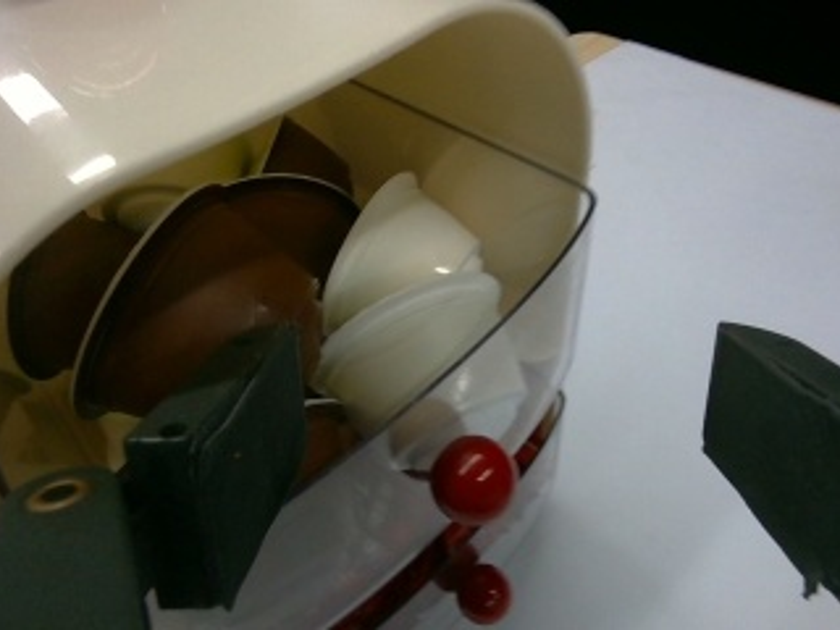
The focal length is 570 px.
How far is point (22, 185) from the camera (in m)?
0.061
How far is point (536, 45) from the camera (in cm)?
10.1
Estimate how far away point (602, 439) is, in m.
0.267
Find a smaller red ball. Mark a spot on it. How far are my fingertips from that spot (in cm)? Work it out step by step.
Where the fingertips would meet: pixel (510, 353), depth ≈ 11.4 cm
Smaller red ball: pixel (484, 594), depth ≈ 16.9 cm
Ahead = object depth - fingertip depth = 16.9 - 11.4 = 5.5 cm
Right of the fingertips ≈ -0.3 cm
Down from the fingertips ≈ 7.6 cm
Distance = √(ahead² + right² + down²) = √(5.5² + (-0.3)² + 7.6²) = 9.4 cm
